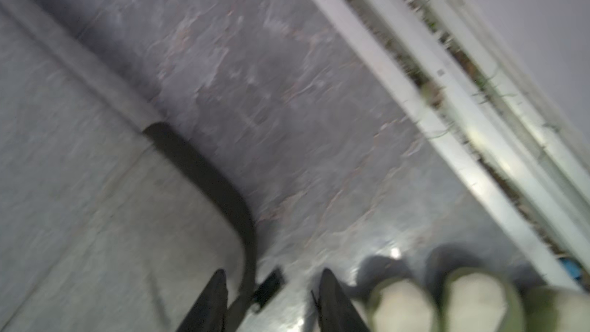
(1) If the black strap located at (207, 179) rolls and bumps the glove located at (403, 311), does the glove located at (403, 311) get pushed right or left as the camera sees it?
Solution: Right
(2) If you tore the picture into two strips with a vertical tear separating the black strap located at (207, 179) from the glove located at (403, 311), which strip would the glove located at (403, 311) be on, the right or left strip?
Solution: Right
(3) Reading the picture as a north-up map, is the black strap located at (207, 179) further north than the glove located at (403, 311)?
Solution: Yes
